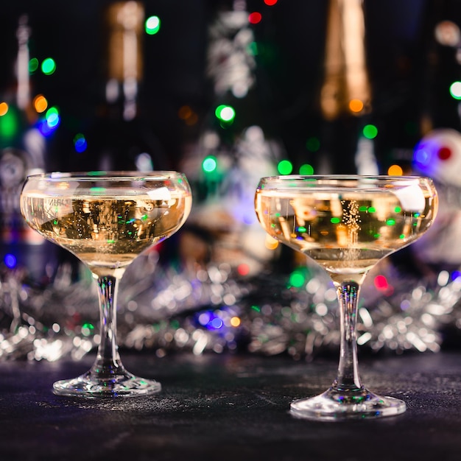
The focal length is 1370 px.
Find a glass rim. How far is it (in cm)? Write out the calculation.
Location: (346, 177)
Edge pixels: (261, 178), (431, 178)
Span in pixels = 431 - 261 = 170 px
Real span: about 9.3 cm
Distance from the camera = focal length * real span / span in pixels = 1370 * 9.3 / 170 = 74.9 cm
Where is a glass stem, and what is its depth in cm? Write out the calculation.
Location: (348, 339)
Edge pixels: (347, 390), (348, 282)
Span in pixels = sqrt((348 - 347)^2 + (390 - 282)^2) = 108 px
Real span: about 6.1 cm
Distance from the camera = focal length * real span / span in pixels = 1370 * 6.1 / 108 = 77.4 cm
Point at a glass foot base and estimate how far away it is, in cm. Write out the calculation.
Location: (346, 406)
Edge pixels: (290, 407), (405, 404)
Span in pixels = sqrt((405 - 290)^2 + (407 - 404)^2) = 115 px
Real span: about 6.3 cm
Distance from the camera = focal length * real span / span in pixels = 1370 * 6.3 / 115 = 75.1 cm
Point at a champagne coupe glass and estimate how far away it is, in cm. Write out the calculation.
Location: (345, 257)
Edge pixels: (343, 175), (347, 416)
Span in pixels = sqrt((347 - 343)^2 + (416 - 175)^2) = 241 px
Real span: about 13.1 cm
Distance from the camera = focal length * real span / span in pixels = 1370 * 13.1 / 241 = 74.5 cm
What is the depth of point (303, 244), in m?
0.756
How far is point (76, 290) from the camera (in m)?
0.989
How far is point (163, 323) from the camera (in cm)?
95.8
